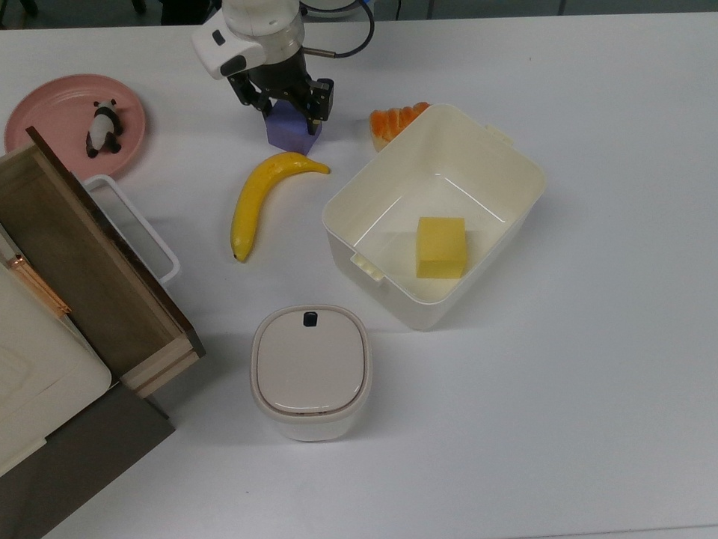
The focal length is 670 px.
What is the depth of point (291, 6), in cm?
74.3
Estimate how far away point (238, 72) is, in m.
0.882
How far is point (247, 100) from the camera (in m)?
0.923
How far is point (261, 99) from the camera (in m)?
0.905
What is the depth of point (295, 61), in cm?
81.8
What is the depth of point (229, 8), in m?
0.729
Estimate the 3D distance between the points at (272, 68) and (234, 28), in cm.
7.2
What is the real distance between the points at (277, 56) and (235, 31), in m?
0.055
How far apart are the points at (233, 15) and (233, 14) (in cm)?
0.1
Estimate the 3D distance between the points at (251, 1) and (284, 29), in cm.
5.8
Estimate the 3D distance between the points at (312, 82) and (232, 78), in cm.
10.9
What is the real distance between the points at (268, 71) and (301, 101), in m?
0.097
